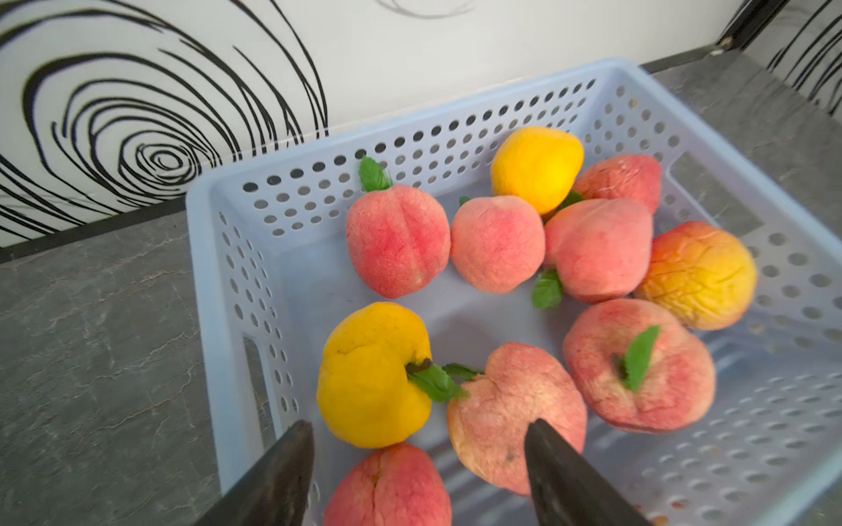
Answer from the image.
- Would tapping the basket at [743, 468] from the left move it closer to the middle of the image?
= no
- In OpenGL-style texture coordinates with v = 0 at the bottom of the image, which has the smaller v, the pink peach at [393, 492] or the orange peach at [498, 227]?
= the pink peach
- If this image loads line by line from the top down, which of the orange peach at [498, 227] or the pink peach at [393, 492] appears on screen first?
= the orange peach
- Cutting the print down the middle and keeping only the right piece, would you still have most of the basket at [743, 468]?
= yes
